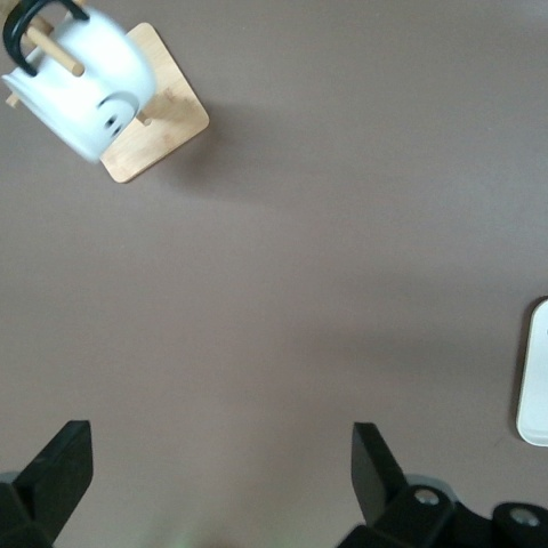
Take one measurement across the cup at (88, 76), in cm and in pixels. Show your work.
True span ≈ 9.3 cm
Opposite edges: (45, 124), (127, 35)
Span in the image = √((127 - 45)² + (124 - 35)²) = 121 px
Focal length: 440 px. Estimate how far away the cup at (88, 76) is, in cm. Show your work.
Distance = focal length · true span / span in the image = 440 · 9.3 / 121 = 33.8 cm
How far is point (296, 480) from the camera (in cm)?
67.9
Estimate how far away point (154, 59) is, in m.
0.596
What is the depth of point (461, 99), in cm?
58.5
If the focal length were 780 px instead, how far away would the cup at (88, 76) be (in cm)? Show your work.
Distance = focal length · true span / span in the image = 780 · 9.3 / 121 = 60.0 cm
